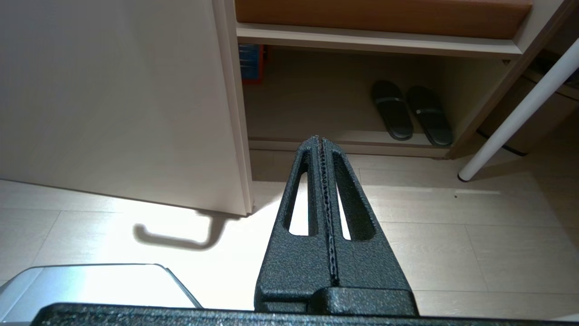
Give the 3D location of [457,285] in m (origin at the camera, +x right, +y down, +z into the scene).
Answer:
(0.460, 0.332, 0.789)

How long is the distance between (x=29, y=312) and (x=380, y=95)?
109.1 cm

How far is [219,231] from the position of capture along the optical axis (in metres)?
0.841

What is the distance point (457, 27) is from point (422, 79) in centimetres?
46.4

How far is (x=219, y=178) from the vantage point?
716 millimetres

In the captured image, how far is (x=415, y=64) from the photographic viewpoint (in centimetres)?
120.3

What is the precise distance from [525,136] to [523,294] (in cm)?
53.8

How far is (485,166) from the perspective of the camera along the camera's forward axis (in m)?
1.008

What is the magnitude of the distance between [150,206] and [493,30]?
3.395 feet

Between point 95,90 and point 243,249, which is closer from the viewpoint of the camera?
point 95,90

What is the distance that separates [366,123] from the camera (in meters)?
1.028

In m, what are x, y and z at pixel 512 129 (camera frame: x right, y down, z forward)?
(0.587, -0.090, 0.761)

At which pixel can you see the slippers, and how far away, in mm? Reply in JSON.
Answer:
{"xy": [396, 115], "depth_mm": 1018}

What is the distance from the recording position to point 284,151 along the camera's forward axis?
0.996 meters

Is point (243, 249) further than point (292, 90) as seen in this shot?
No

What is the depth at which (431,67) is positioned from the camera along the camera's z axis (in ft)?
3.685

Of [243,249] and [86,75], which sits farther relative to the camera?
[243,249]

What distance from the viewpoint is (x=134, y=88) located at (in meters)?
0.512
